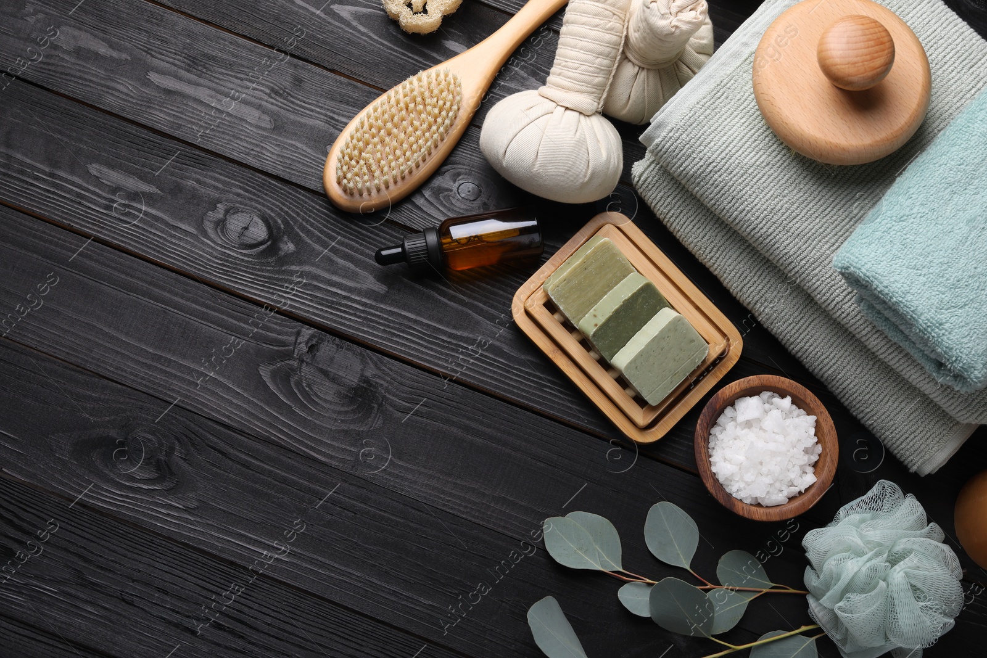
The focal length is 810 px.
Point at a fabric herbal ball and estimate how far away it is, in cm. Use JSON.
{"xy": [552, 148], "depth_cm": 48.2}
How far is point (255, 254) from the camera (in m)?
0.540
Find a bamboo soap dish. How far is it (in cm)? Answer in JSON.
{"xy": [590, 360], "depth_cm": 51.8}
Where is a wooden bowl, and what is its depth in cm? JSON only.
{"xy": [820, 434], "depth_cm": 49.5}
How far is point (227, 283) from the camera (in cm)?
53.9
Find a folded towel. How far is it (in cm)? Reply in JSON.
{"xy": [807, 330], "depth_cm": 49.9}
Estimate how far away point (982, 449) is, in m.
0.527
